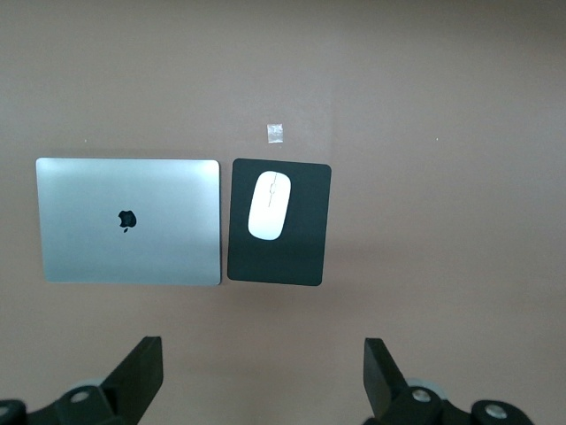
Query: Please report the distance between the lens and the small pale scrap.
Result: 55.7 cm
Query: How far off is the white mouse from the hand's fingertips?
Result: 41.7 cm
